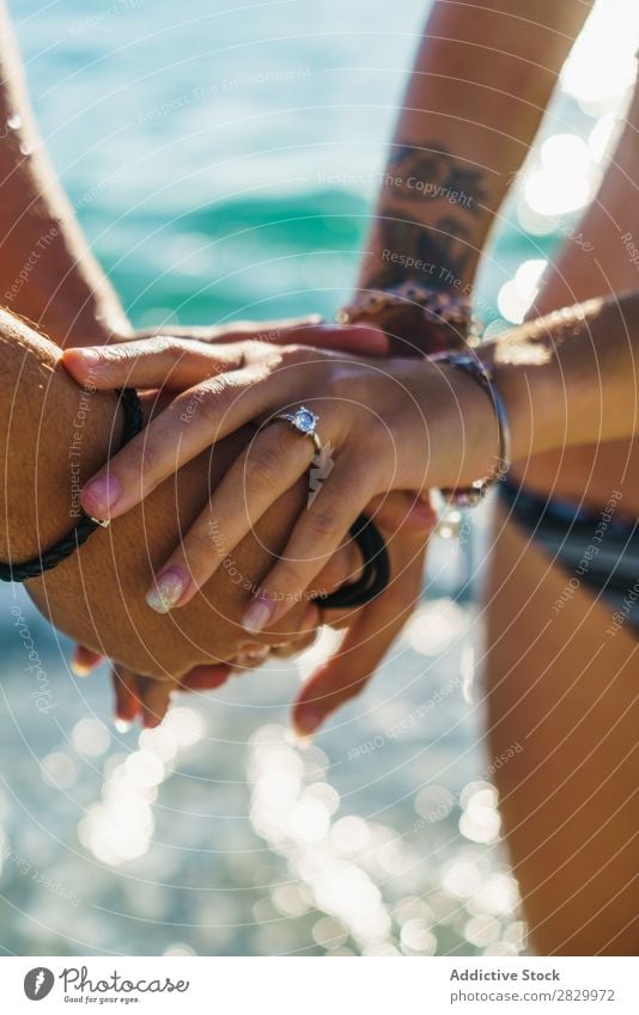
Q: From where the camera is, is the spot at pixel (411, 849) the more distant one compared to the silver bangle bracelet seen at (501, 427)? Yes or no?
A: Yes
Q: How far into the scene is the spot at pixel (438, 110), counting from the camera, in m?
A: About 0.777 m
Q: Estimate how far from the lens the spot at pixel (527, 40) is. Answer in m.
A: About 0.765 m
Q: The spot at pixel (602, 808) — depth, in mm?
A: About 734 mm
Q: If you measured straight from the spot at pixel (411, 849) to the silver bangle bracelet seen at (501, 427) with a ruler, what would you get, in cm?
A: About 40.5 cm
